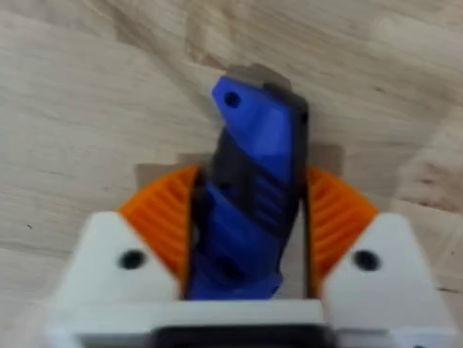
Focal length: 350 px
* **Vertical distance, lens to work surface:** 187 millimetres.
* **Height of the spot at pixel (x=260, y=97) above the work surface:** 47 millimetres.
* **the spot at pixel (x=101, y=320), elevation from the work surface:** 118 millimetres.
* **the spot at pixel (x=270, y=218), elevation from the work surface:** 57 millimetres.
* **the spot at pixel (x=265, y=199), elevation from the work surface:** 56 millimetres.
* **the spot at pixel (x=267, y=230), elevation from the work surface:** 57 millimetres.
